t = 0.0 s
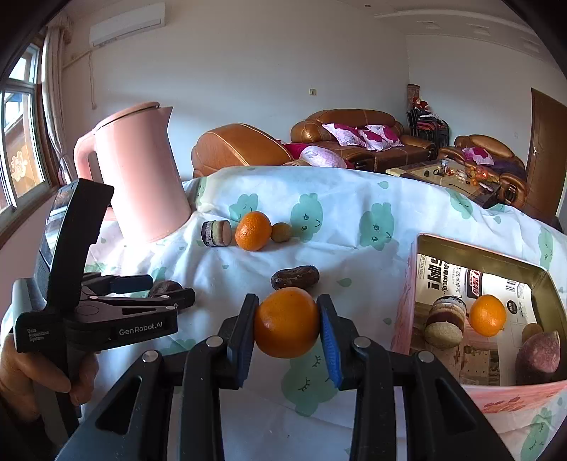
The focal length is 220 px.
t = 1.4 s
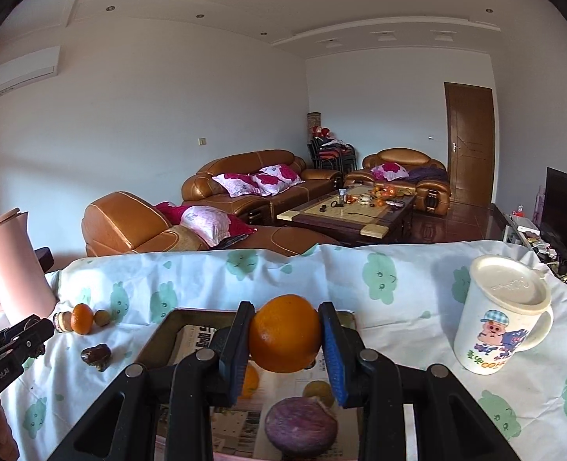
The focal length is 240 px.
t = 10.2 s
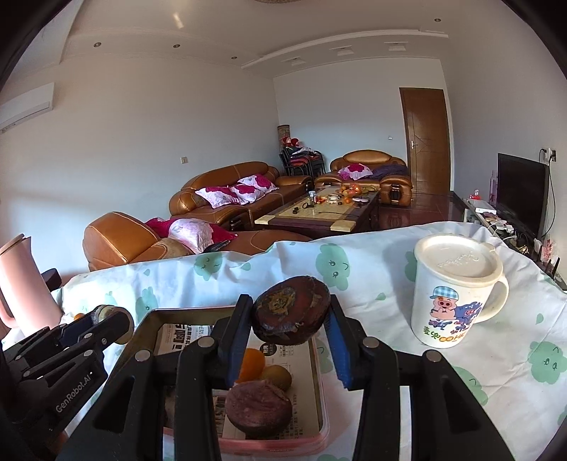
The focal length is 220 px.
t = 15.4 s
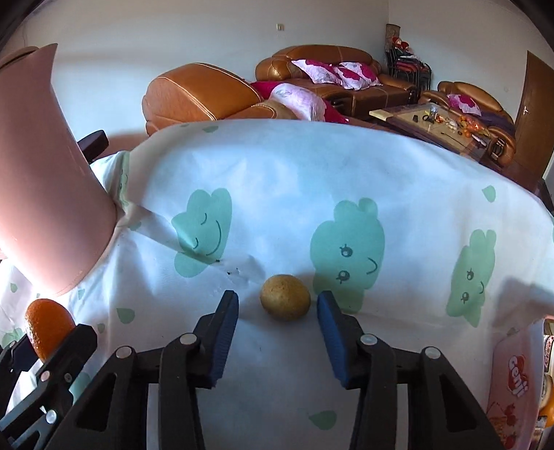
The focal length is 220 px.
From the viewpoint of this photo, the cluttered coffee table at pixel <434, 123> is 1202mm away.
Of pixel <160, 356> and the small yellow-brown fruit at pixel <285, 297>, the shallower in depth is pixel <160, 356>.
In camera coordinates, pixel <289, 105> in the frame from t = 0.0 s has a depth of 2239mm.
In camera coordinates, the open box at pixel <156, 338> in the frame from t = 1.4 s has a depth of 202mm.
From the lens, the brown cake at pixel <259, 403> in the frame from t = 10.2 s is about 117mm away.
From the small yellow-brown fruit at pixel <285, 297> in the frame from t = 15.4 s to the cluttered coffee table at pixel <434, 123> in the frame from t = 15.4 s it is 1759mm.
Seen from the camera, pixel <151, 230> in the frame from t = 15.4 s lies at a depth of 155mm.
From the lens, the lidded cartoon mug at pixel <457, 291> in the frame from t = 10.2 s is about 135mm away.
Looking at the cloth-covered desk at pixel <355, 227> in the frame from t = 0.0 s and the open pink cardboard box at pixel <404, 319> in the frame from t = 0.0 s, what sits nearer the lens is the open pink cardboard box.
